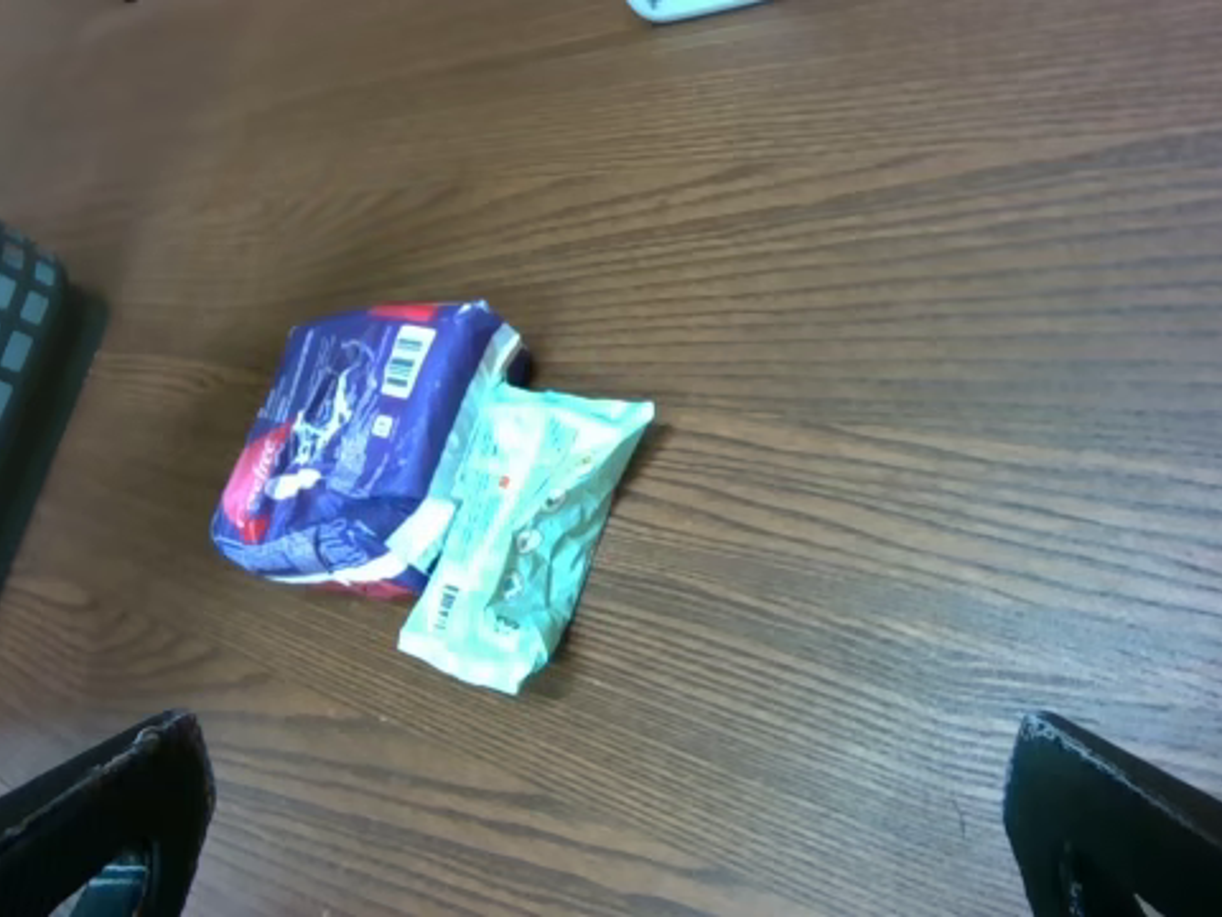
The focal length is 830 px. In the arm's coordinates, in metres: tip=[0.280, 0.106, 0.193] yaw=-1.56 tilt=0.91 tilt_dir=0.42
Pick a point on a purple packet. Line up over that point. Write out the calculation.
Purple packet: at (337, 508)
Going straight down, the gripper lands at: (899, 775)
Offset right in the image ≈ -0.205 m
Offset up in the image ≈ 0.104 m
Image right, in the arm's axes = (cos(yaw), sin(yaw)) = (cos(-1.56), sin(-1.56)) = (0.011, -1.000)
Image up, in the arm's axes = (-sin(yaw), cos(yaw)) = (1.000, 0.011)
Move = offset right * image right + offset up * image up = -0.205 * (0.011, -1.000) + 0.104 * (1.000, 0.011) = (0.102, 0.206) m
Target = tip + move = (0.280, 0.106) + (0.102, 0.206) = (0.382, 0.312) m
Distance to move = sqrt(0.102^2 + 0.206^2) = 0.230 m
Lined up before the move (within 0.02 m)? 0.230 >= 0.02, so no
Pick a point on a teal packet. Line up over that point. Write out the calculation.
Teal packet: at (551, 447)
Going straight down, the gripper lands at: (899, 775)
Offset right in the image ≈ -0.116 m
Offset up in the image ≈ 0.124 m
Image right, in the arm's axes = (cos(yaw), sin(yaw)) = (cos(-1.56), sin(-1.56)) = (0.011, -1.000)
Image up, in the arm's axes = (-sin(yaw), cos(yaw)) = (1.000, 0.011)
Move = offset right * image right + offset up * image up = -0.116 * (0.011, -1.000) + 0.124 * (1.000, 0.011) = (0.123, 0.117) m
Target = tip + move = (0.280, 0.106) + (0.123, 0.117) = (0.403, 0.223) m
Distance to move = sqrt(0.123^2 + 0.117^2) = 0.170 m
Lined up before the move (within 0.02 m)? 0.170 >= 0.02, so no
